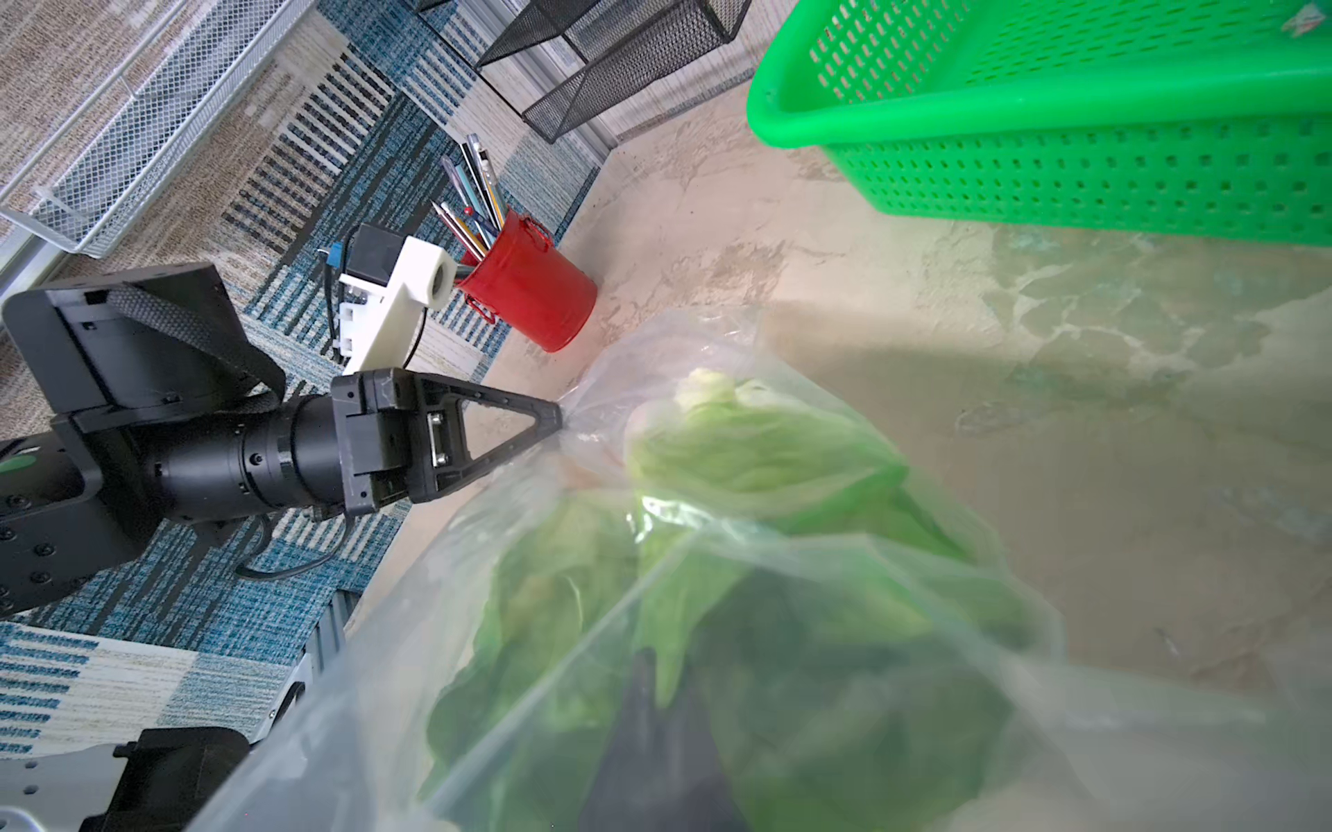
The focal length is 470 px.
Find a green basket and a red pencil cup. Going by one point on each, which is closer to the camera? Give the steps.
Green basket: at (1093, 114), depth ≈ 13.3 cm
Red pencil cup: at (524, 281), depth ≈ 45.6 cm
Depths: 13.3 < 45.6
Closer: green basket
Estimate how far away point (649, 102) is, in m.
0.642
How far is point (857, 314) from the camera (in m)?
0.269
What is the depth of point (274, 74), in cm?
52.1
